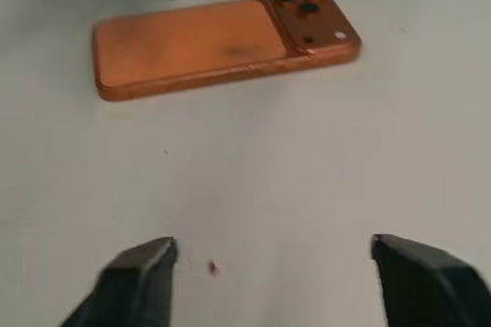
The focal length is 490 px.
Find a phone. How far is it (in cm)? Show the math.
Location: (216, 40)
Opposite edges: (95, 63), (348, 21)
Size in pixels = √((348 − 95)² + (63 − 21)²) = 256 px
Actual size ≈ 17.1 cm
Distance = focal length × actual size ÷ size in pixels = 490 × 17.1 ÷ 256 = 32.7 cm
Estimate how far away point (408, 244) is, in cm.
9.5
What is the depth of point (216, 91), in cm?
31.3
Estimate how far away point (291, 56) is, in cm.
31.2
